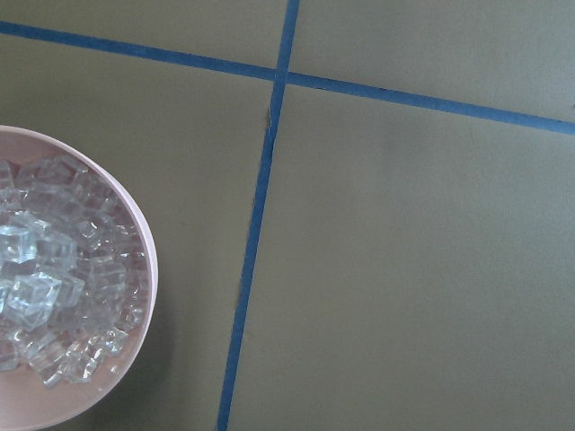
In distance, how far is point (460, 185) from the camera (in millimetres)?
366

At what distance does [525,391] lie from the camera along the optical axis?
0.38m

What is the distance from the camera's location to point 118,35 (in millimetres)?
352

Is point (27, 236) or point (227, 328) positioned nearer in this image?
point (27, 236)

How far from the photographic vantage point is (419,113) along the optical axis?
36.1 cm

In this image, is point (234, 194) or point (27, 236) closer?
point (27, 236)

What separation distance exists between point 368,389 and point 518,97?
0.29m

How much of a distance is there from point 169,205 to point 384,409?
0.27 m

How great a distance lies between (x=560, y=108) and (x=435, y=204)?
138 mm

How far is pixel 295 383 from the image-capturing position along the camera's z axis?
0.37 meters

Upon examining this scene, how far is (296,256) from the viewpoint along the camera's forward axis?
36.7 cm

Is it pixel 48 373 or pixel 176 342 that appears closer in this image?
pixel 48 373

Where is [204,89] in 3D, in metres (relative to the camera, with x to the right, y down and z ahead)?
(-0.072, -0.107, 0.356)

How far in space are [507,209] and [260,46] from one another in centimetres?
25.9

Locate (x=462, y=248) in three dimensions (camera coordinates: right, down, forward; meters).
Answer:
(0.155, 0.030, 0.370)

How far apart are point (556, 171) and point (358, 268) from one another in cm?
19.6

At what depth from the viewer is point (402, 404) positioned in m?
0.38

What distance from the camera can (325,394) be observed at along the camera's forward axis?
0.38 m

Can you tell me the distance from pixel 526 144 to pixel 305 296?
23.6 cm

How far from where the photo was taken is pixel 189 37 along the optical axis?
13.90 inches

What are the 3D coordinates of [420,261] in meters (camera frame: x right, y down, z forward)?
(0.117, 0.042, 0.370)
